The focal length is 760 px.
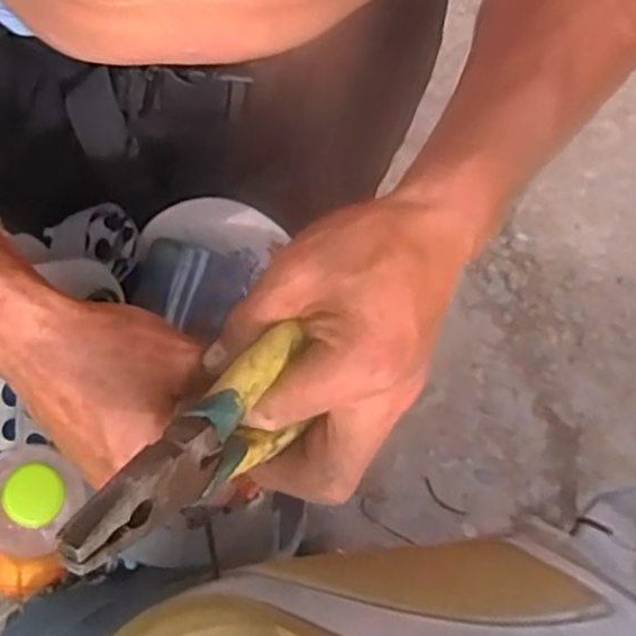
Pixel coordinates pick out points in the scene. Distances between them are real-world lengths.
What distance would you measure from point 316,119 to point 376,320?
0.21 metres

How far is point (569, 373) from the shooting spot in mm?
1519

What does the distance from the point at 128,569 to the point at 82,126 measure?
29.9 centimetres

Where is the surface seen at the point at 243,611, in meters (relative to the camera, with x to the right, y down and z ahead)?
(-0.036, 0.129, 0.344)

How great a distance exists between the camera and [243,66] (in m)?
0.41

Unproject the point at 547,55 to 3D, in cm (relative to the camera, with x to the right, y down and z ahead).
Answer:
(9.7, -11.7, 35.9)

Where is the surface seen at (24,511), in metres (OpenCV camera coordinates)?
(-0.150, 0.099, 0.369)

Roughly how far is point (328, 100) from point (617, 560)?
0.936 ft

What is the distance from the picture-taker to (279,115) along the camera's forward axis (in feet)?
1.48

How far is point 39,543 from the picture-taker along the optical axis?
1.770 feet

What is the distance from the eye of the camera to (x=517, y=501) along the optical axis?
4.644ft

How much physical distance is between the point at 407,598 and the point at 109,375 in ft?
0.50

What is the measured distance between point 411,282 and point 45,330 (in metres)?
0.16

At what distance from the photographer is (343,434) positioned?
332 mm

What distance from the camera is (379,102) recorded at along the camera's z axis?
1.737ft

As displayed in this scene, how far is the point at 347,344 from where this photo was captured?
31.2 centimetres

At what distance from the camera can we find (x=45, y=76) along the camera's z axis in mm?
445
